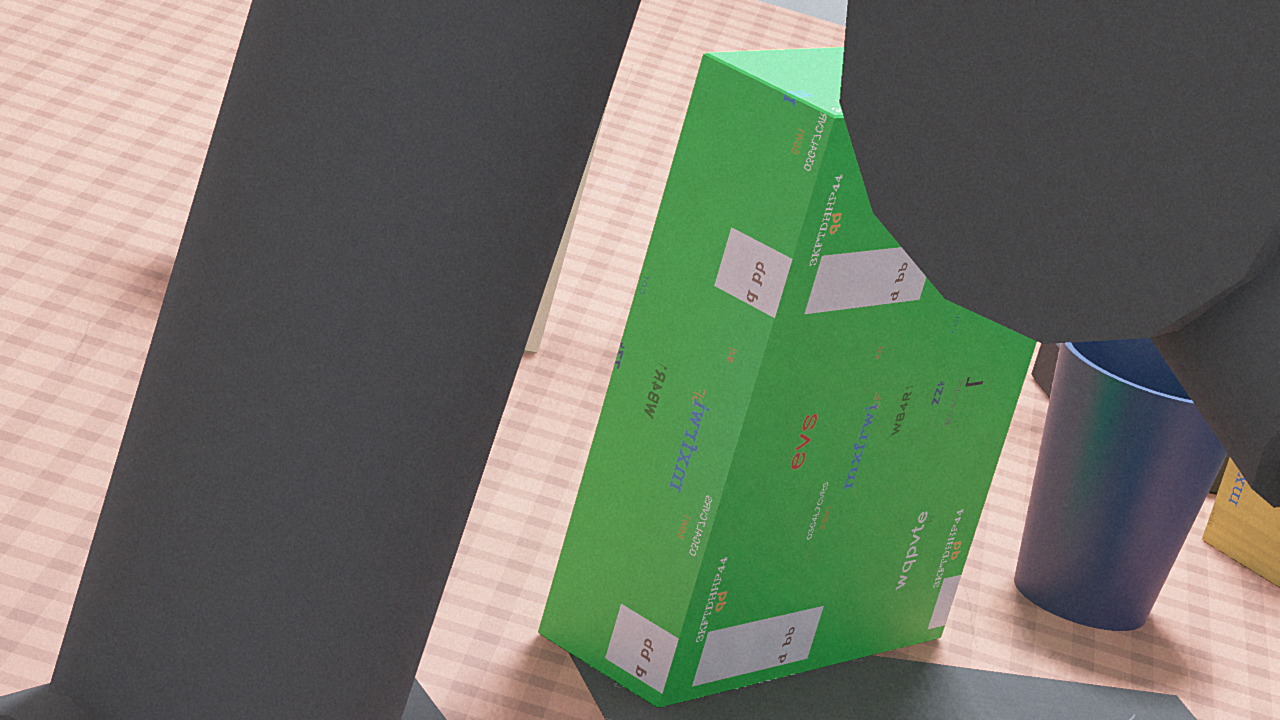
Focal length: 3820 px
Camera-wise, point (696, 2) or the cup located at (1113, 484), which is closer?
The cup located at (1113, 484).

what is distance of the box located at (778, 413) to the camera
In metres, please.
1.26 m.

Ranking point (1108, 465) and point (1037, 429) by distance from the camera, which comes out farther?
Point (1037, 429).

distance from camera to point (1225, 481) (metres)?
1.58 m.

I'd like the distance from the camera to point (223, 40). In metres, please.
1.89 m.

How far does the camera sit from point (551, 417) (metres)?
1.52 m.

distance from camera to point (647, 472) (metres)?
1.28 m.

